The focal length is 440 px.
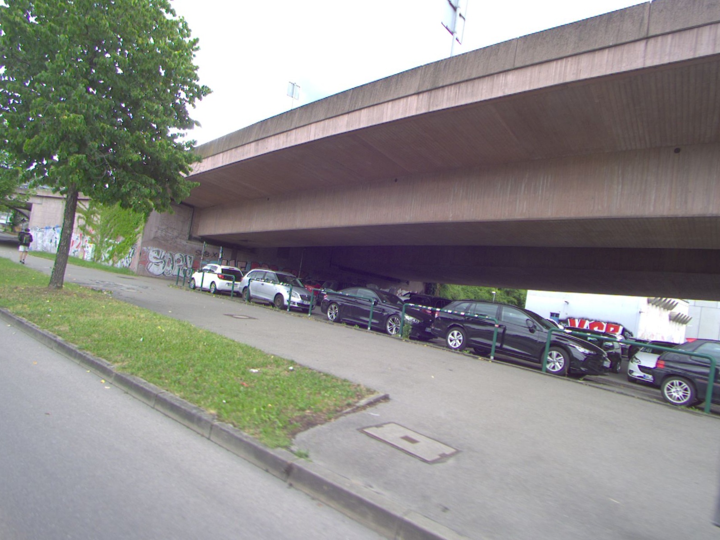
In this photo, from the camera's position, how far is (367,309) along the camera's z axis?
14.5 m

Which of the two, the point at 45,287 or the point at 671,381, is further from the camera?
the point at 45,287

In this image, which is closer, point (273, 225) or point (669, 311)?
point (273, 225)

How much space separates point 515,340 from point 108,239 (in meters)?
34.9

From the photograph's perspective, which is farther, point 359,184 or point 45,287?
point 359,184

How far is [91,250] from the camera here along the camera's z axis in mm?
37398

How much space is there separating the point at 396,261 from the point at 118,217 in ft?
71.1

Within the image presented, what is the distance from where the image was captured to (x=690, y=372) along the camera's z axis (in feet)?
27.3

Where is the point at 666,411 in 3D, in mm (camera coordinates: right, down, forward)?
(5141, 2285, 7238)

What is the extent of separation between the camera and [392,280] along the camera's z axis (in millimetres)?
46947

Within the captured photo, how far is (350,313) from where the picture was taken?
49.4ft

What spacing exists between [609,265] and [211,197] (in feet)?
78.8

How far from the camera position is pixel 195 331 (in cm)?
834

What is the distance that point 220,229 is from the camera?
30471mm

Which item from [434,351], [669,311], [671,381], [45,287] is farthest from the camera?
[669,311]

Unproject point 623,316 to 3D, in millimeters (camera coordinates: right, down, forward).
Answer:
(26468, 4491, 43786)

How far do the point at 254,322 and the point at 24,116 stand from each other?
6.61 meters

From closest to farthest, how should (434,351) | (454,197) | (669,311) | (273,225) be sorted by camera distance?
(434,351), (454,197), (273,225), (669,311)

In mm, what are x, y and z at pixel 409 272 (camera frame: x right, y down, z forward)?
(4231, 169, 37758)

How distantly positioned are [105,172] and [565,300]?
47.2 meters

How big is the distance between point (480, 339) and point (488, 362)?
40.4 inches

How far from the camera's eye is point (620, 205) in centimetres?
1323

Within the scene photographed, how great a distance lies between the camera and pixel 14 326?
7776 millimetres
